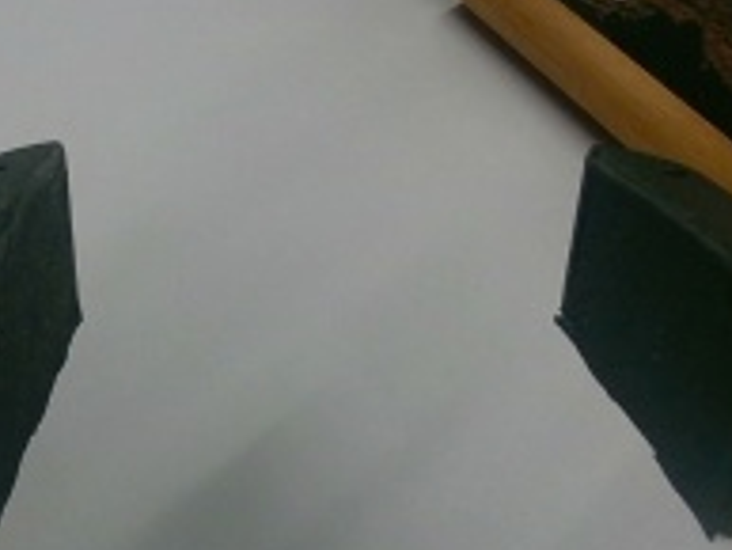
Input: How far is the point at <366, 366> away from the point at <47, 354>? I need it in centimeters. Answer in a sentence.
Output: The vector from the point at <366, 366> to the point at <47, 354> has a length of 8.1 cm.
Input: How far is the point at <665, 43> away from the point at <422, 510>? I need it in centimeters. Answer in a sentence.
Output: The vector from the point at <665, 43> to the point at <422, 510> has a length of 13.3 cm.
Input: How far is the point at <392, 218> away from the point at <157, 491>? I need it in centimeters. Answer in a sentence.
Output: The vector from the point at <392, 218> to the point at <157, 491> has a length of 8.1 cm.
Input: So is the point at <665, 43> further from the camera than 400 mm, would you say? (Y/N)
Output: N.
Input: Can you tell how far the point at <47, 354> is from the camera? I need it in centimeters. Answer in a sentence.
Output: The camera is separated from the point at <47, 354> by 9.4 cm.
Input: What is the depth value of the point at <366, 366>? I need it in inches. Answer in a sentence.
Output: The camera is separated from the point at <366, 366> by 6.5 in.
